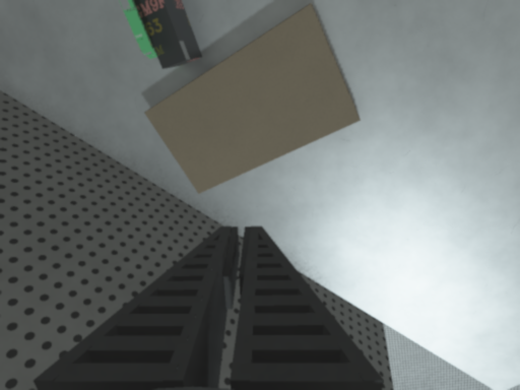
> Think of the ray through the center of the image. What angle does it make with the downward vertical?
About 30°.
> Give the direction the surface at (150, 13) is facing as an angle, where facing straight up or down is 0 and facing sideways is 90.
About 0°.
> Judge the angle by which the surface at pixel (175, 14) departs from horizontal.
About 90°.
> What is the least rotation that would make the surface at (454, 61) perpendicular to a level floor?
About 90°.
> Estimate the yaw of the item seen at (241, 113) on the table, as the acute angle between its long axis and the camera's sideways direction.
About 30°.
